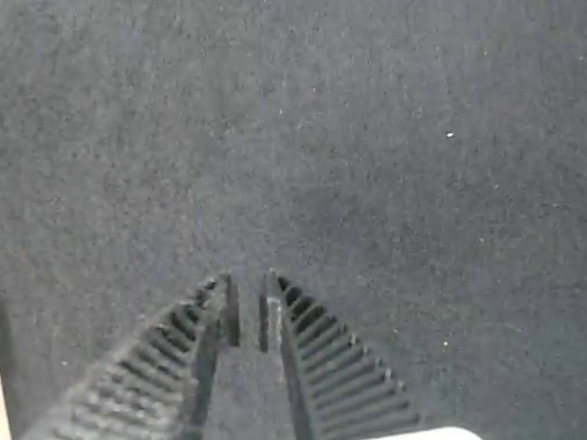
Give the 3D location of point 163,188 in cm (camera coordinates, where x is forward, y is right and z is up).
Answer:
(15.7, -3.9, 1.0)

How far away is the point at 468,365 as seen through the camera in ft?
0.52

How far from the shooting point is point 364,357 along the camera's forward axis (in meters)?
0.10

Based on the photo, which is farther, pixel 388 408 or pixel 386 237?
pixel 386 237

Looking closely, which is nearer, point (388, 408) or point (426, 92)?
point (388, 408)

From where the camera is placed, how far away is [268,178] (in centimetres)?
15.6

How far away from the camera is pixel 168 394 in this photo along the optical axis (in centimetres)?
8.8

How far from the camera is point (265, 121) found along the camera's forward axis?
155mm

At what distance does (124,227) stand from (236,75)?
57mm

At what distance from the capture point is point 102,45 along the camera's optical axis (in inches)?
6.09

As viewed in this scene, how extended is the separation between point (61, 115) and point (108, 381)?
9.6 cm

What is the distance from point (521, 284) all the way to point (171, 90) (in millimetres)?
117

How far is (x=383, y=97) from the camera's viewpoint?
154mm

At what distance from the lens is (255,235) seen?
0.16 meters

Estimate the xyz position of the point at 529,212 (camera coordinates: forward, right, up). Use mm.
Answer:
(155, 68, 2)

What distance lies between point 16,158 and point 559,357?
17.1 cm

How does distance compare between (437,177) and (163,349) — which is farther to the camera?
(437,177)

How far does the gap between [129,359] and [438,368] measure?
0.10m

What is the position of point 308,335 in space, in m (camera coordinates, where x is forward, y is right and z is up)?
(0.106, 0.003, -0.023)

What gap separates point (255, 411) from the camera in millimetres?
159

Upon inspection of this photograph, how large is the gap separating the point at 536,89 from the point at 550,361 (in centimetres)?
7.9
